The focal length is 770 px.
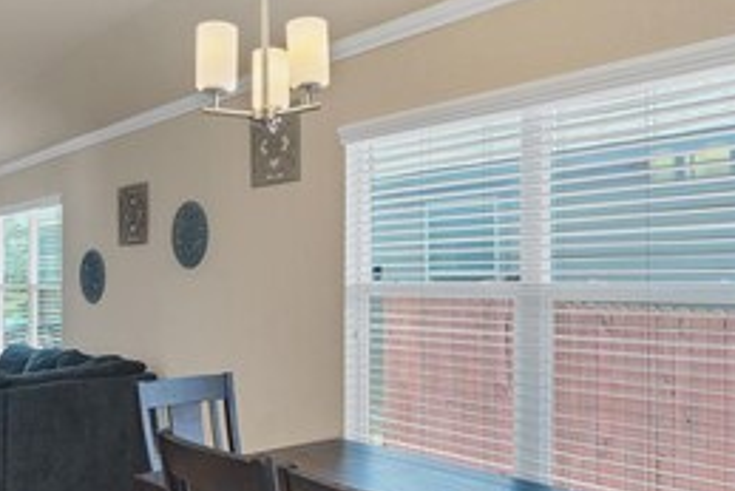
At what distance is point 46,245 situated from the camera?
21.0 ft

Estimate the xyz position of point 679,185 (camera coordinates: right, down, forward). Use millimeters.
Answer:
(966, -181, 2564)

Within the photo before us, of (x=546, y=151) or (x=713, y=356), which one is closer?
(x=713, y=356)

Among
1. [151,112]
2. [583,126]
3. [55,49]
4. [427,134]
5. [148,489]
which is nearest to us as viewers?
[148,489]

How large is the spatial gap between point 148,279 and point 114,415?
104 centimetres

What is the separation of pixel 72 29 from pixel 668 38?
2.79 metres

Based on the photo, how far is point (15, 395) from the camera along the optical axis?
383cm

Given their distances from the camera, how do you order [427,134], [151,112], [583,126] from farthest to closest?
[151,112], [427,134], [583,126]

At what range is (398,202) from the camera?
3442mm

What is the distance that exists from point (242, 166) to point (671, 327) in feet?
8.02

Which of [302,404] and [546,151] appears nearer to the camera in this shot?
[546,151]

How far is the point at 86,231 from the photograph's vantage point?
567 cm

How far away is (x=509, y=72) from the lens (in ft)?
9.92

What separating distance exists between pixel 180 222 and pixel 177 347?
2.55 ft

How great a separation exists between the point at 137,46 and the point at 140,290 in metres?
1.75

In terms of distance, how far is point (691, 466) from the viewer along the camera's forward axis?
2490 mm

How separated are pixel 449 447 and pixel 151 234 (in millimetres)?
2653

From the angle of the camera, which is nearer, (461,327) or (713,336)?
(713,336)

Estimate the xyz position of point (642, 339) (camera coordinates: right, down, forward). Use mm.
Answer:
(884, 314, 2628)

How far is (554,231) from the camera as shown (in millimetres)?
2881

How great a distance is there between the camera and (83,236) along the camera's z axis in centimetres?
570

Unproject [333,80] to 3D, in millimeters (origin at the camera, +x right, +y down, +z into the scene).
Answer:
(-184, -770, 3676)

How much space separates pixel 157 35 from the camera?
3.80 meters
